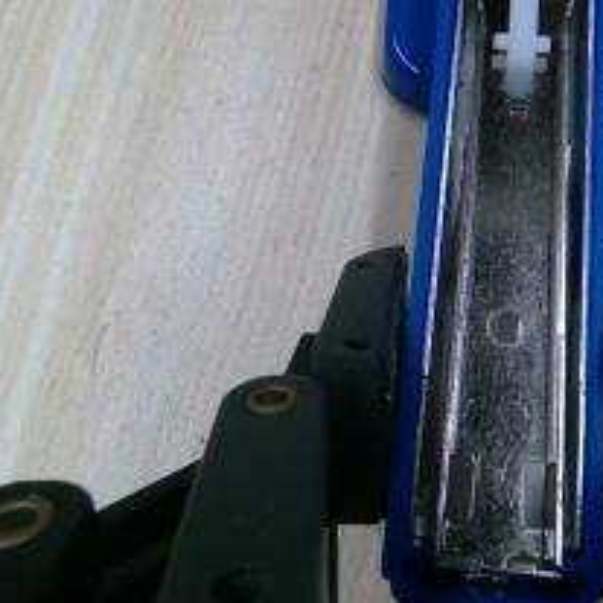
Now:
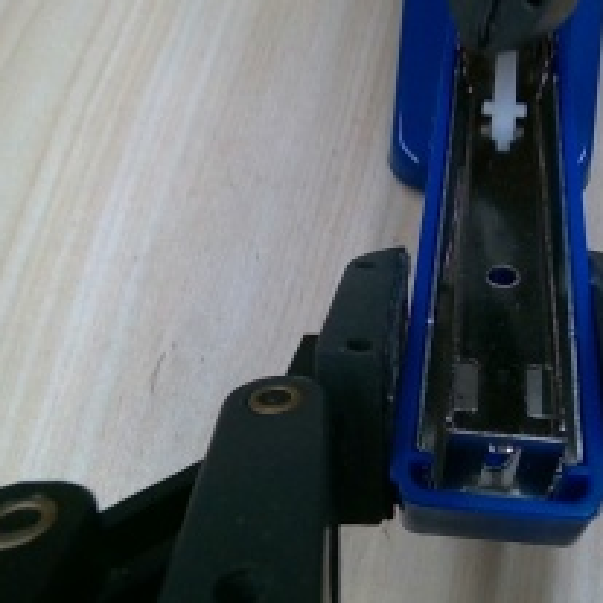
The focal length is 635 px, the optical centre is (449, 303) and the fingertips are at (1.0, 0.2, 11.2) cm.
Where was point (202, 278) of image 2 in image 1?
[151, 228]
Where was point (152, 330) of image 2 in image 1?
[92, 295]
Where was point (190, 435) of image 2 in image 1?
[141, 425]
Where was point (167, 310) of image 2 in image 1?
[109, 269]
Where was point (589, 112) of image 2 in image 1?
out of view
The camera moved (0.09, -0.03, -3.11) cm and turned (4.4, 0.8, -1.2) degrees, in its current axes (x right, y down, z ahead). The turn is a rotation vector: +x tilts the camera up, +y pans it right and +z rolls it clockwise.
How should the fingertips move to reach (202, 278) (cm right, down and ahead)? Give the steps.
Match in image 1: (151, 228)
Lens distortion: small
Without the rotation = (151, 228) rotated by (-4.4, -0.8, 1.2) degrees = (143, 270)
Parallax in x = 143 - 202 = -59 px
Pixels from centre = 143 - 449 = -306 px
Depth = (focal length × move right - pixels from centre × move ahead) / parallax = (635 × 0.09 - (-306) × (-3.11)) / (-59) = (57.15 - 951.66) / (-59) = -894.51 / (-59) = 15.2 cm
Right of the camera = (x - centre x) × depth / focal length = (202 - 449) × 15.2 / 635 = -5.9 cm
Down from the camera = (y - centre y) × depth / focal length = (278 - 303) × 15.2 / 635 = -0.6 cm
Offset = (right, down, depth) - fingertips = (-5.9, -0.6, 15.2) - (1.0, 0.2, 11.2) = (-6.9, -0.8, 4.0) cm
Between the fingers? no
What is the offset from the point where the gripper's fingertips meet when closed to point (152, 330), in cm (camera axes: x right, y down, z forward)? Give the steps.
Match in image 1: (92, 295)
Lens distortion: small
Without the rotation = (92, 295) rotated by (-4.4, -0.8, 1.2) degrees = (79, 336)
Parallax in x = 79 - 152 = -73 px
Pixels from centre = 79 - 449 = -370 px
Depth = (focal length × move right - pixels from centre × move ahead) / parallax = (635 × 0.09 - (-370) × (-3.11)) / (-73) = (57.15 - 1150.7) / (-73) = -1093.55 / (-73) = 15.0 cm
Right of the camera = (x - centre x) × depth / focal length = (152 - 449) × 15.0 / 635 = -7.0 cm
Down from the camera = (y - centre y) × depth / focal length = (330 - 303) × 15.0 / 635 = 0.6 cm
Offset = (right, down, depth) - fingertips = (-7.0, 0.6, 15.0) - (1.0, 0.2, 11.2) = (-8.0, 0.4, 3.8) cm
Between the fingers? no
